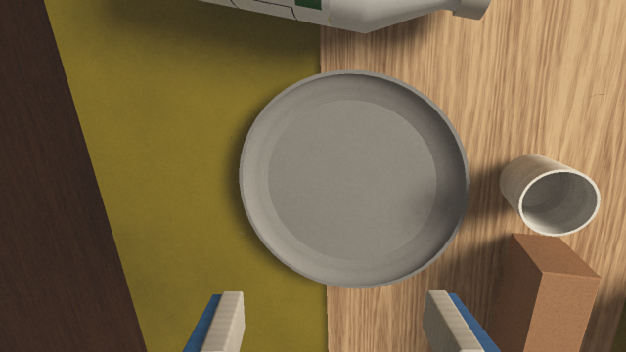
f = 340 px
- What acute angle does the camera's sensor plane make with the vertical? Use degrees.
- 69°
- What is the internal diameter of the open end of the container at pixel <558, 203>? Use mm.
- 36mm
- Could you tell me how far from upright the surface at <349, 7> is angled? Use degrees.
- 42°
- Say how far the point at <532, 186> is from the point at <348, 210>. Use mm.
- 121mm
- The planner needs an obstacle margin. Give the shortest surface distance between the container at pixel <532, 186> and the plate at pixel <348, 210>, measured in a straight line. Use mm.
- 20mm
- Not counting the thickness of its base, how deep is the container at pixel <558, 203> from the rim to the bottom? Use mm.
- 37mm
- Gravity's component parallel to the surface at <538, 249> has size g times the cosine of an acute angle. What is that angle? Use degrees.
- 0°
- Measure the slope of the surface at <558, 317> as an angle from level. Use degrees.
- 0°
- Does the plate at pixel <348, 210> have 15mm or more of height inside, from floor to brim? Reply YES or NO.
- NO
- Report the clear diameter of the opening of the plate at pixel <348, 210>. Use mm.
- 155mm
